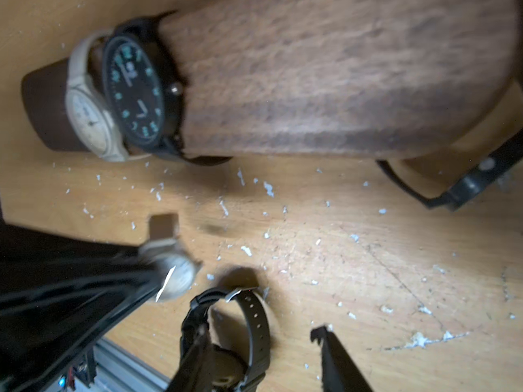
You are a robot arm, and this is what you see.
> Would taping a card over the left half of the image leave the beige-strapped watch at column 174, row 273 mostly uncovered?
No.
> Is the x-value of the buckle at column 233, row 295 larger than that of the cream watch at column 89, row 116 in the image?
Yes.
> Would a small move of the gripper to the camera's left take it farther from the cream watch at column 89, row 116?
No.
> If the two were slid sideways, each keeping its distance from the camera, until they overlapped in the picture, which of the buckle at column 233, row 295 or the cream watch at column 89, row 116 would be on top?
The cream watch.
